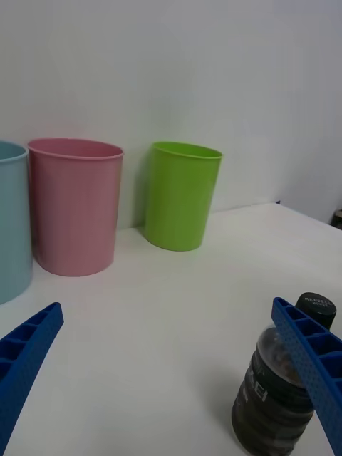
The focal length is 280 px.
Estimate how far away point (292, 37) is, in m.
0.768
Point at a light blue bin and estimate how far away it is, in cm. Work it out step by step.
Location: (16, 257)
Endpoints: (16, 144), (16, 296)
Span in pixels = 296 - 144 = 152 px
True span: about 23.9 cm
Distance from the camera = focal length * true span / span in pixels = 280 * 23.9 / 152 = 44.0 cm
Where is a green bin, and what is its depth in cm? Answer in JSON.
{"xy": [182, 187], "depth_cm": 58.9}
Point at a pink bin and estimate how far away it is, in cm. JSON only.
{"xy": [75, 197], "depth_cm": 44.7}
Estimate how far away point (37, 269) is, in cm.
51.8
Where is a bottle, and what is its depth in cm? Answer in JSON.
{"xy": [271, 407], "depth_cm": 25.5}
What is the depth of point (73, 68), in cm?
50.0
